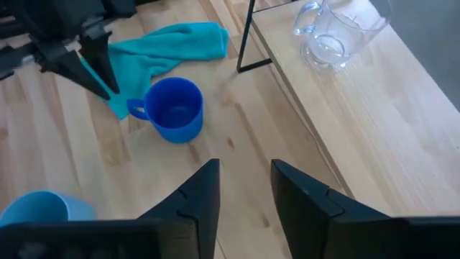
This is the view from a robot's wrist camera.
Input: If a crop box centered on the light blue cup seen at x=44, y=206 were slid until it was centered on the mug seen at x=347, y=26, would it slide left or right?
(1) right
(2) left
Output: 1
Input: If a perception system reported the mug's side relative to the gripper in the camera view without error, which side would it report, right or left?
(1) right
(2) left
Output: 1
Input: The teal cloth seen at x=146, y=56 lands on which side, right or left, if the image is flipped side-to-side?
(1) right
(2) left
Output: 1
